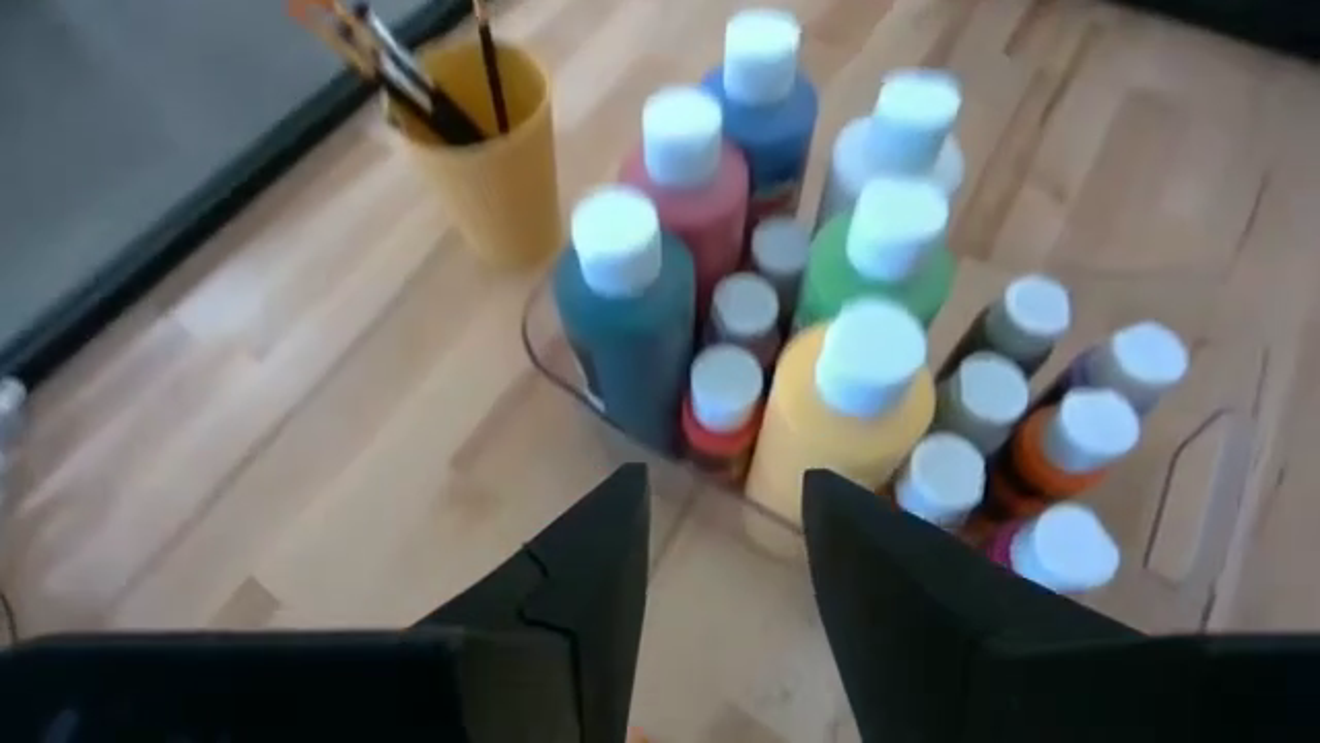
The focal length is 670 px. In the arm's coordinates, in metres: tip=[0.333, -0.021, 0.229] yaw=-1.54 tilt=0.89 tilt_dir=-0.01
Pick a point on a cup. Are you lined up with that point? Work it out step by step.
Cup: at (491, 176)
Spot straight below the gripper: (668, 672)
Error right in the image ≈ -0.090 m
Error up in the image ≈ 0.216 m
Image right, in the arm's axes = (cos(yaw), sin(yaw)) = (cos(-1.54), sin(-1.54)) = (0.031, -1.000)
Image up, in the arm's axes = (-sin(yaw), cos(yaw)) = (1.000, 0.031)
Move = error right × image right + error up × image up = -0.090 × (0.031, -1.000) + 0.216 × (1.000, 0.031) = (0.213, 0.097) m
New position = tip + move = (0.333, -0.021) + (0.213, 0.097) = (0.546, 0.076) m
Length of the move = √(0.213² + 0.097²) = 0.234 m
Lined up (within 0.02 m)? 0.234 ≥ 0.02, so no
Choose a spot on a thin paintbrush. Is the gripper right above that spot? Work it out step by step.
Thin paintbrush: at (487, 48)
Spot straight below the gripper: (668, 672)
Error right in the image ≈ -0.093 m
Error up in the image ≈ 0.266 m
Image right, in the arm's axes = (cos(yaw), sin(yaw)) = (cos(-1.54), sin(-1.54)) = (0.031, -1.000)
Image up, in the arm's axes = (-sin(yaw), cos(yaw)) = (1.000, 0.031)
Move = error right × image right + error up × image up = -0.093 × (0.031, -1.000) + 0.266 × (1.000, 0.031) = (0.263, 0.101) m
New position = tip + move = (0.333, -0.021) + (0.263, 0.101) = (0.596, 0.080) m
Length of the move = √(0.263² + 0.101²) = 0.282 m
Lined up (within 0.02 m)? 0.282 ≥ 0.02, so no
